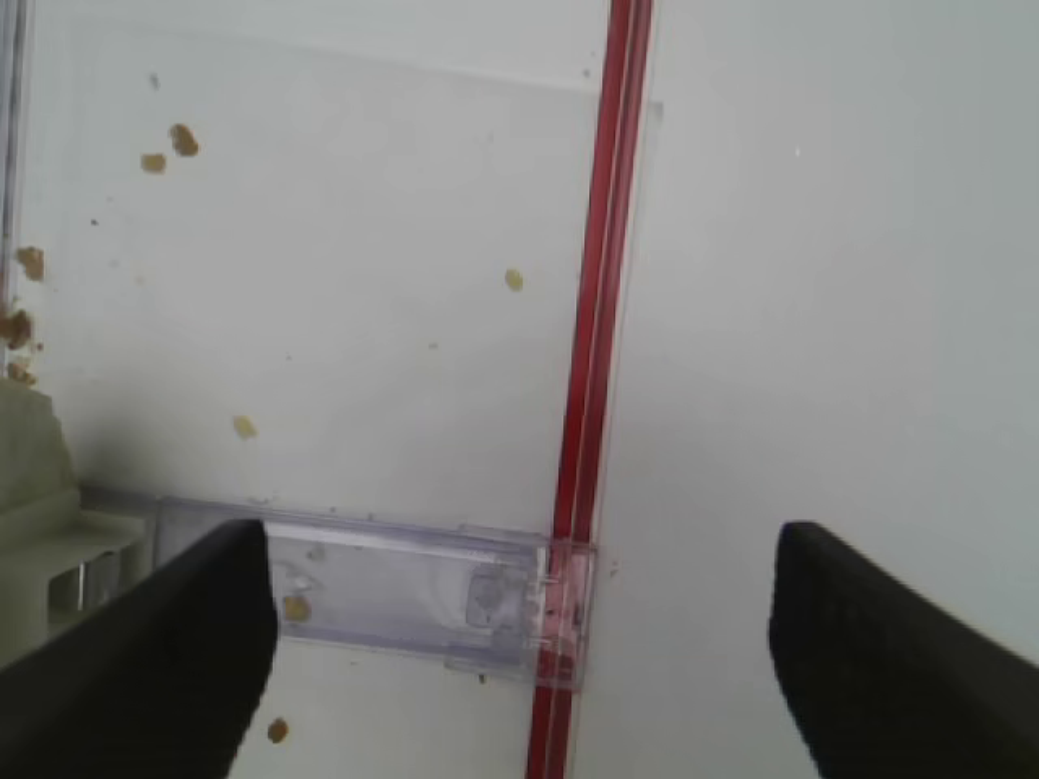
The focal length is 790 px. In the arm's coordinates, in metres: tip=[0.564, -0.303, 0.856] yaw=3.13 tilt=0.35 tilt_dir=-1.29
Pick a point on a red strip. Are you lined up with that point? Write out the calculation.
Red strip: pixel (596, 361)
Where the gripper would land: (554, 475)
Gap right in the picture: about 0.011 m
Gap up in the picture: about 0.030 m
Picture right, in the arm's axes = (cos(yaw), sin(yaw)) = (cos(3.13), sin(3.13)) = (-1.000, 0.012)
Picture up, in the arm's axes = (-sin(yaw), cos(yaw)) = (-0.012, -1.000)
Move = gap right * picture right + gap up * picture up = 0.011 * (-1.000, 0.012) + 0.030 * (-0.012, -1.000) = (-0.011, -0.030) m
Goal = tip + move = (0.564, -0.303) + (-0.011, -0.030) = (0.553, -0.333) m
Length of the move = sqrt((-0.011)^2 + (-0.030)^2) = 0.032 m
Lined up (within 0.02 m)? 0.032 >= 0.02, so no
